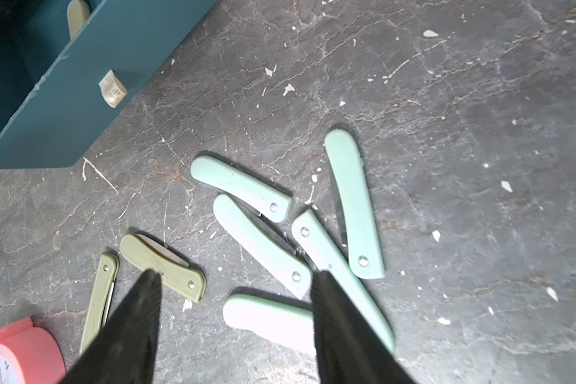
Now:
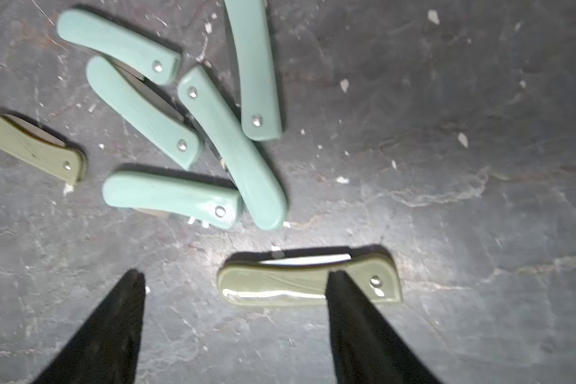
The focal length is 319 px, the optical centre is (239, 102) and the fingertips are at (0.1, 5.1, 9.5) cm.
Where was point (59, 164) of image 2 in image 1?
[184, 283]
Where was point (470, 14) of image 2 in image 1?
[538, 187]
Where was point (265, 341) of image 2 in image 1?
out of view
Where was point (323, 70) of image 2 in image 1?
[416, 221]
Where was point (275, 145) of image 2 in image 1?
[378, 282]
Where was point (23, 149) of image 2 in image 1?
[153, 266]
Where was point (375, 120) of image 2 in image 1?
[467, 268]
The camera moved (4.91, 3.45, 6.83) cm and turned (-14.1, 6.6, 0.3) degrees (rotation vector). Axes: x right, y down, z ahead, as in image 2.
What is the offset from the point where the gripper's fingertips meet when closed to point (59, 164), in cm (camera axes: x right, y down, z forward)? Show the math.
In image 1: (184, 283)
Lens distortion: small
Without the rotation = (184, 283) rotated by (14.1, -6.6, -0.3) degrees = (153, 194)
Parallax in x = 153 − 59 = 94 px
Pixels from centre = 153 − 239 = -86 px
Depth = (focal length × move right − pixels from centre × move ahead) / parallax = (319 × 4.91 − (-86) × 6.83) / 94 = (1566.29 − (-587.38)) / 94 = 2153.67 / 94 = 22.9 cm
Right of the camera ≈ -12.9 cm
Down from the camera ≈ 4.2 cm
Offset = (right, down, depth) − fingertips = (-12.9, 4.2, 22.9) − (0.1, 5.1, 9.5) = (-13.0, -0.9, 13.4) cm
Would closing now pinch that exact spot? no
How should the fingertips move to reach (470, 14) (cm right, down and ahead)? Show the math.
In image 1: (538, 187)
Lens distortion: small, but non-square pixels can throw off triangulation
Depth by eye ≈ 15.0 cm
Right of the camera ≈ 10.9 cm
Down from the camera ≈ -3.8 cm
Offset = (right, down, depth) − fingertips = (10.9, -3.8, 15.0) − (0.1, 5.1, 9.5) = (10.8, -8.9, 5.5) cm
Would closing now pinch that exact spot? no
